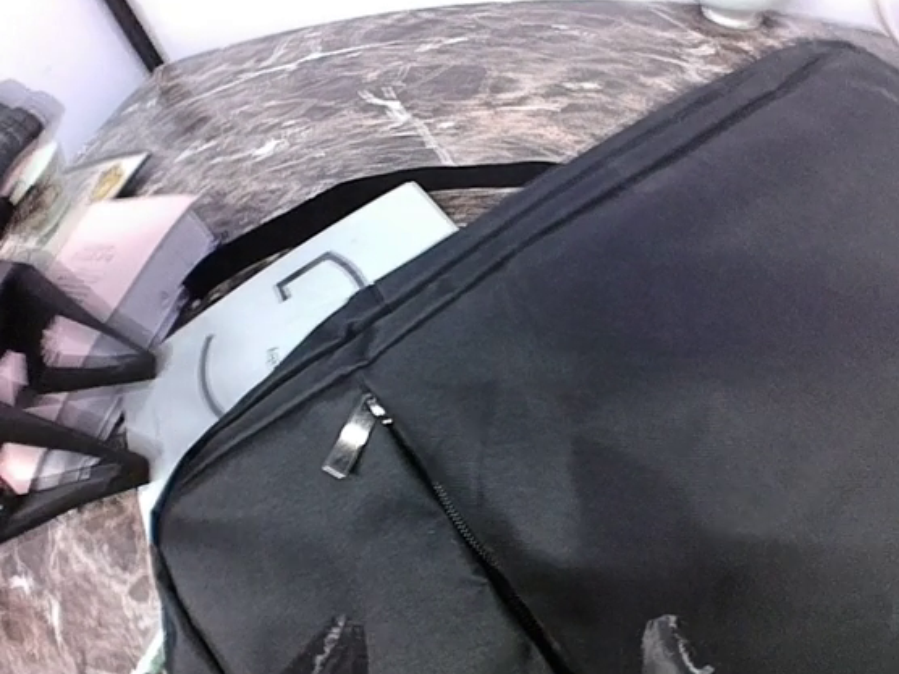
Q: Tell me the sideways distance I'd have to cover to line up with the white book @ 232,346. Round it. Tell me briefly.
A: From here, 15 cm left.
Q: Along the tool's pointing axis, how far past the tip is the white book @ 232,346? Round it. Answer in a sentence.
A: I'd say 19 cm.
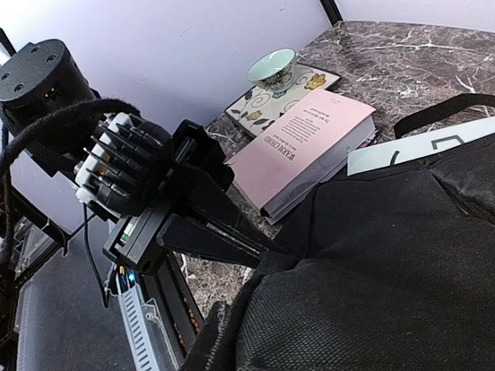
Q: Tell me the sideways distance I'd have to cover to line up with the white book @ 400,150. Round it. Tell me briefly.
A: From here, 20 cm right.
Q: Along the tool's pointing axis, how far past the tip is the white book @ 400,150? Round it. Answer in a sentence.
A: I'd say 26 cm.
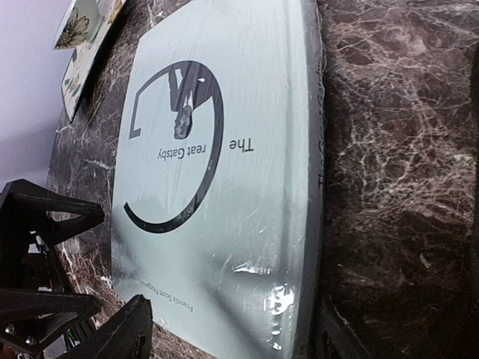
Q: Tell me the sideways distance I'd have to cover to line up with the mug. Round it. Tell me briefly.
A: From here, 23 cm left.
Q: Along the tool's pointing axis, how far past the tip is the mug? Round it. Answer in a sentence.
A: I'd say 31 cm.
